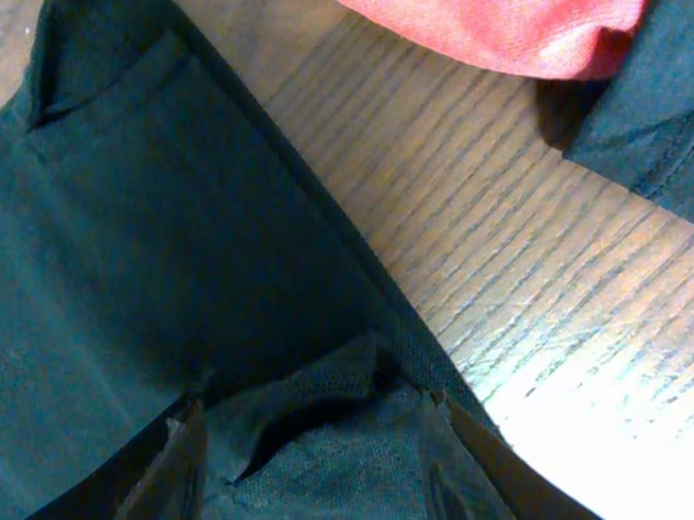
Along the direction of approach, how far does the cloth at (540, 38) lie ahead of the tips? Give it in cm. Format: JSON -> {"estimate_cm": 2.5}
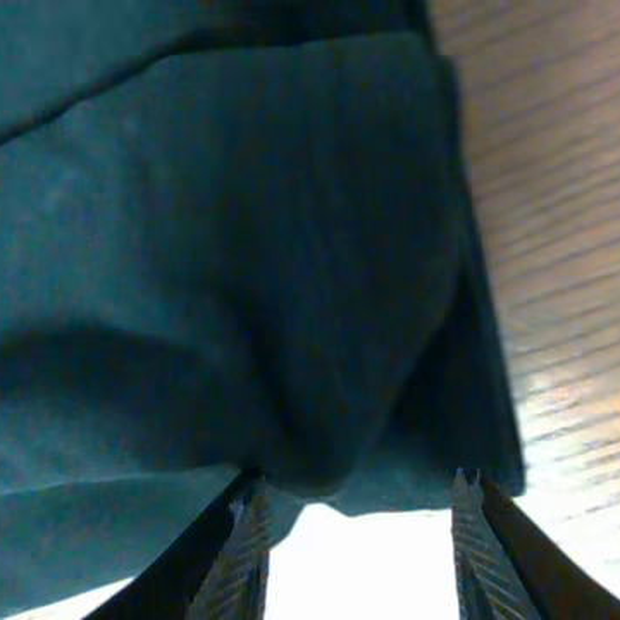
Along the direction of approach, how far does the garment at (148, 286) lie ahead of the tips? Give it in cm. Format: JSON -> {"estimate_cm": 2.8}
